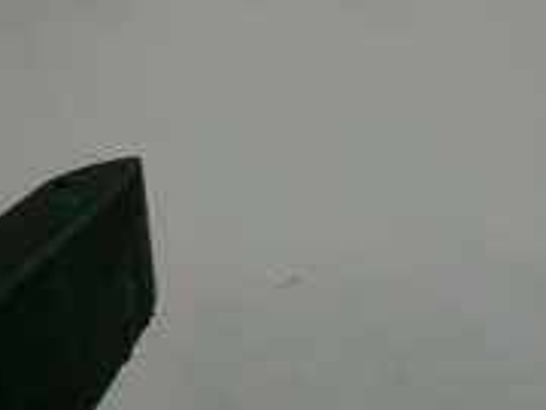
please estimate depth for the surface at 301,19
Answer in cm. A rough figure will do. Digits only.
Answer:
29
Order the surface at 213,399 and the surface at 514,44 by distance to the camera: which is closest?
Answer:
surface at 213,399
Which one is closer up, the surface at 313,168 or the surface at 301,317?
Answer:
surface at 301,317
closest to cam between the surface at 480,156 and the surface at 250,350?
Answer:
surface at 250,350
how far away is the surface at 250,350 from the surface at 480,156
Answer in cm. A rough figure will do. Digits only.
Answer:
10
